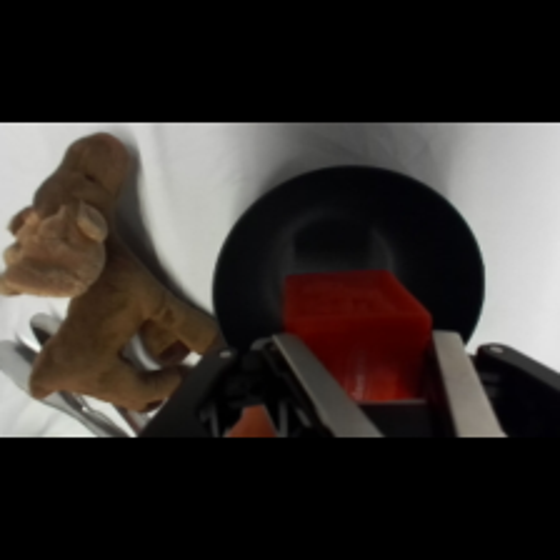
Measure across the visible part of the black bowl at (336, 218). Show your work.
Actual span ≈ 16.0 cm
Edge pixels: (217, 261), (479, 252)
Apparent span = √((479 - 217)² + (261 - 252)²) = 262 px
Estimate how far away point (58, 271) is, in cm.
16.4
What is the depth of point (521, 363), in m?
0.10
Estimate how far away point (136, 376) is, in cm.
23.1
